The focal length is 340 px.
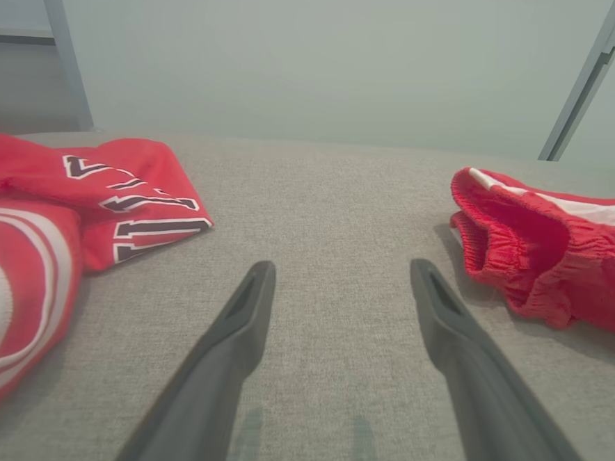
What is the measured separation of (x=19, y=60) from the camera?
1.938 m

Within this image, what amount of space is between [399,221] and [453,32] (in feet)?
1.619

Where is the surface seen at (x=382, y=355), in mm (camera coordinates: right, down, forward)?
(38, 63, 174)

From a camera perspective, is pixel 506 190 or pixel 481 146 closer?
pixel 506 190

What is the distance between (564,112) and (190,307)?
32.42 inches

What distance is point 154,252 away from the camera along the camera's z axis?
222 mm

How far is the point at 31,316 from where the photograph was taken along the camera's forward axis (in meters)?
0.146

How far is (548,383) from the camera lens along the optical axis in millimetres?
165

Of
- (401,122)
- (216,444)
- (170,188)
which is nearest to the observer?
(216,444)

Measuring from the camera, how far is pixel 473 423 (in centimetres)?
6.1

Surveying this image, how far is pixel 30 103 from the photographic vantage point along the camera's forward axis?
155.1cm

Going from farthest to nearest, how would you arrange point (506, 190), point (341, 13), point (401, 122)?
point (401, 122), point (341, 13), point (506, 190)

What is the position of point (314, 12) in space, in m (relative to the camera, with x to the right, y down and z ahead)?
(0.010, -0.350, 0.545)

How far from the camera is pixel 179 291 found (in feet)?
0.652

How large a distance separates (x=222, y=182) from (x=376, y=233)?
0.450 ft

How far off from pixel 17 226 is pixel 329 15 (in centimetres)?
54.0

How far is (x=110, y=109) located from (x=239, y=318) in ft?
2.209

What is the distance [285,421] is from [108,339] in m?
0.093

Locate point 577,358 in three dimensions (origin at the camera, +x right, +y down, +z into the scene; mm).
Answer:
(150, 72, 176)

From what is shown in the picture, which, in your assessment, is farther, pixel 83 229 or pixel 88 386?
pixel 83 229

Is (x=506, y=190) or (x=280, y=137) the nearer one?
(x=506, y=190)

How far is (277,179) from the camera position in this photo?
311mm

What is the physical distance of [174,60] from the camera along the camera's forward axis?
580 mm
